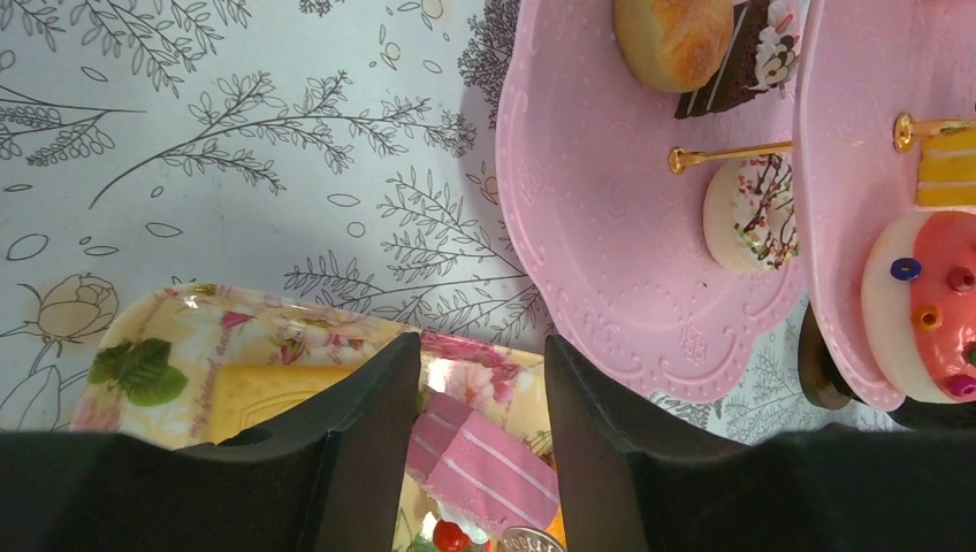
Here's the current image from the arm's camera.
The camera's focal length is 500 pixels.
(1) If the image were rotated 180 degrees, which side would the chocolate cake near (x=761, y=37) be on, left or right? Answer in JSON.
Solution: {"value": "left"}
(2) Which side of centre would the floral tray near (x=221, y=324) appear on in a copy of this photo wrongly mirrored left-to-right once, right or left? Answer in JSON.
Solution: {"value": "right"}
(3) Were this image turned on its side clockwise, would the chocolate cake near (x=761, y=37) be shown below or above the pink cake near (x=472, y=466)? Answer in JSON.
Solution: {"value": "below"}
(4) Which vertical rule-of-thirds line is the floral tray near (x=221, y=324) nearer to: left or right? Answer in JSON.
Solution: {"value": "left"}
